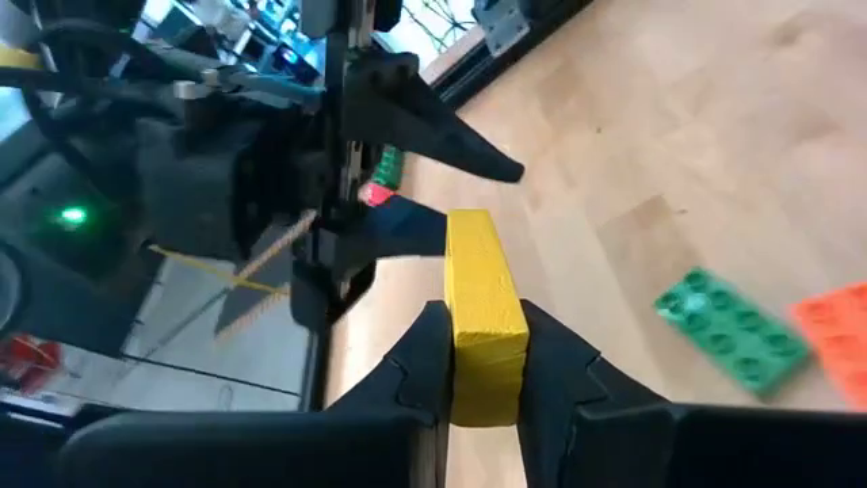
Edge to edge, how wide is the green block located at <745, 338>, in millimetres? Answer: 31
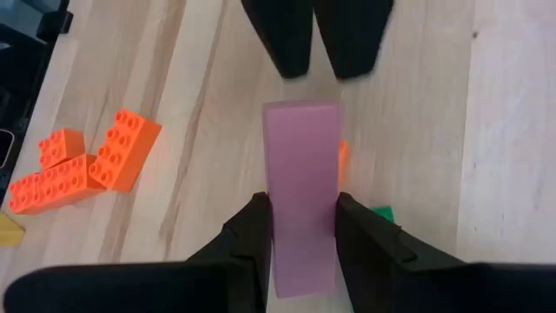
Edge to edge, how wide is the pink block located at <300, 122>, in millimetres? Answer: 23
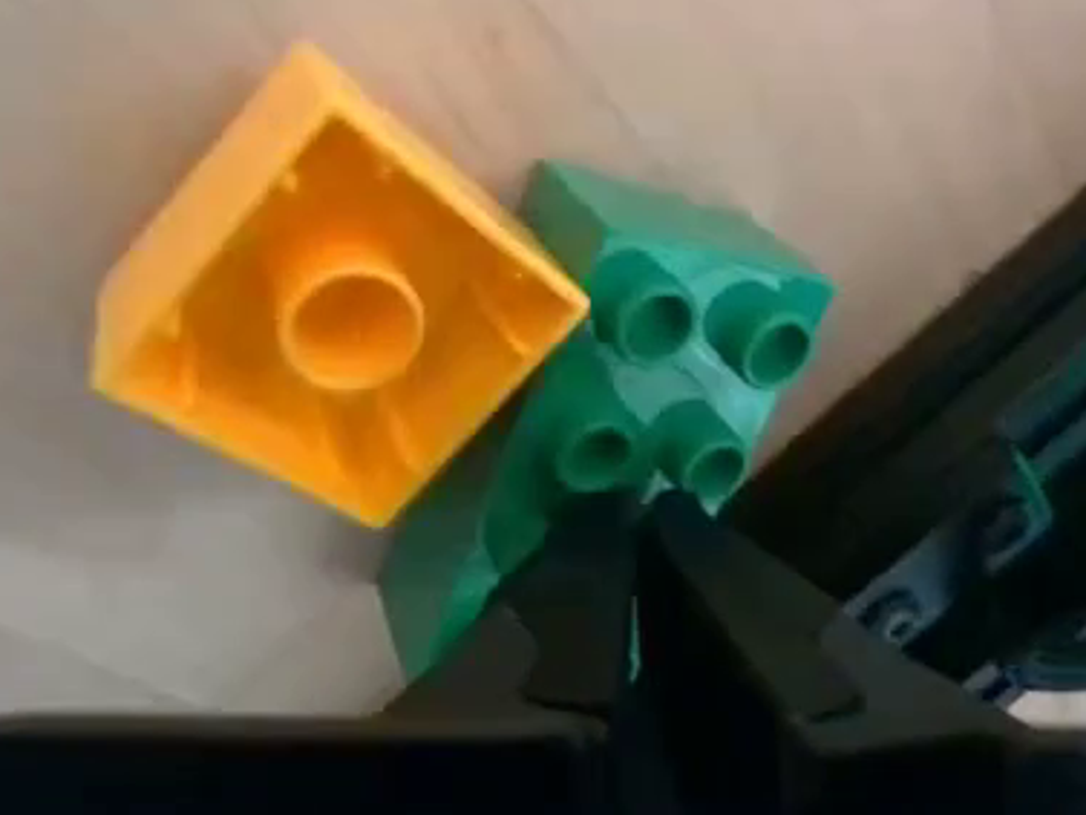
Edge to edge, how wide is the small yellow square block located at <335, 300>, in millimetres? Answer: 35
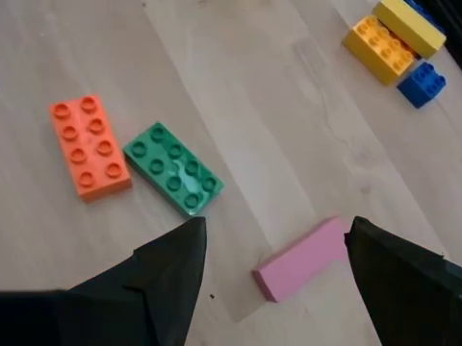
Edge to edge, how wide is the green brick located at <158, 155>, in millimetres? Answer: 31
